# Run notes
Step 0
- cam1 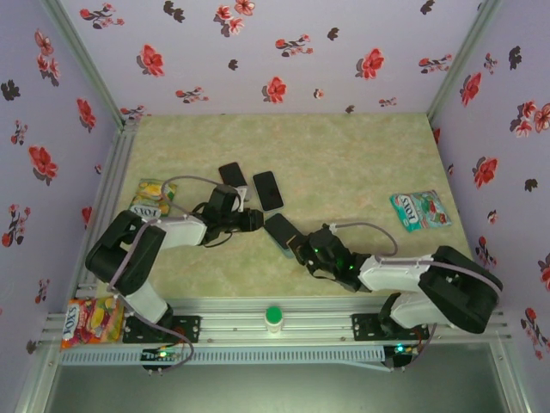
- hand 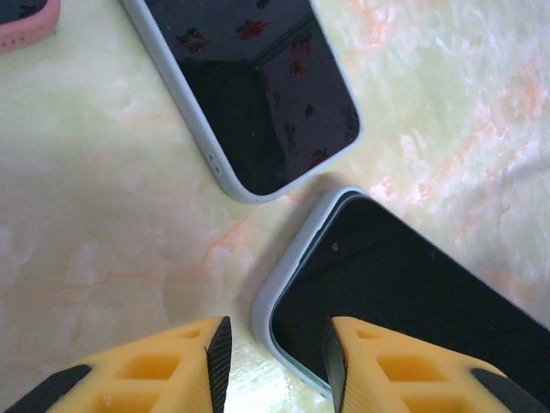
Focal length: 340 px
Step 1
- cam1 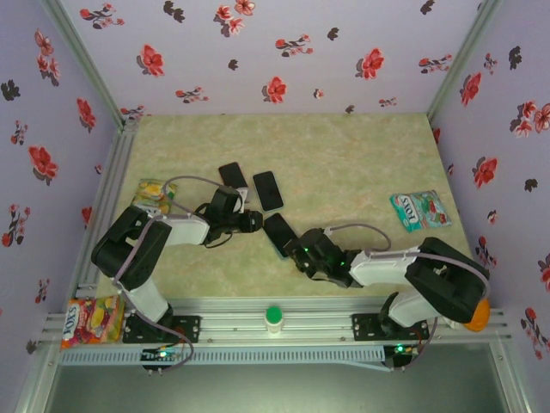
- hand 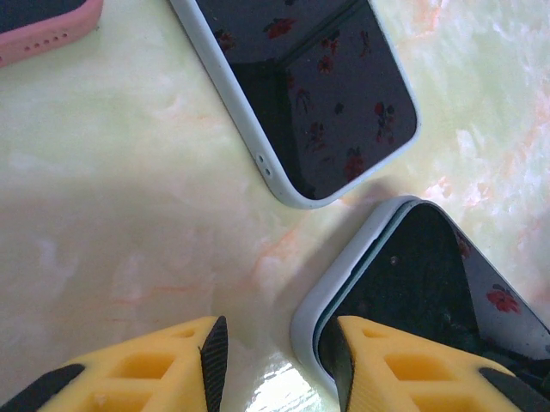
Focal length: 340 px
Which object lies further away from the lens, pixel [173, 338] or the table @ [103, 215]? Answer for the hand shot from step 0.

The table @ [103, 215]

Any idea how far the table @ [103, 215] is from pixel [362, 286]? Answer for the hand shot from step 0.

9.3 centimetres

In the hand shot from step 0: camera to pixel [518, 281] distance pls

23.6 centimetres

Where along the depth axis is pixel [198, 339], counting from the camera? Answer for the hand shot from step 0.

7.5 centimetres

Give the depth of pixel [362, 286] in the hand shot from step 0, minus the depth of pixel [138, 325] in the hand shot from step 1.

4.2 centimetres

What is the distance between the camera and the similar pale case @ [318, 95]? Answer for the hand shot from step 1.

11.2 centimetres

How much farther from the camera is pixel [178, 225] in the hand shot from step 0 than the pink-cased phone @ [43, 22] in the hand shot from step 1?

3.4 centimetres

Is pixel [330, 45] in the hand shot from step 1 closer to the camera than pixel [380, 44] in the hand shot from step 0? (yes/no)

Yes

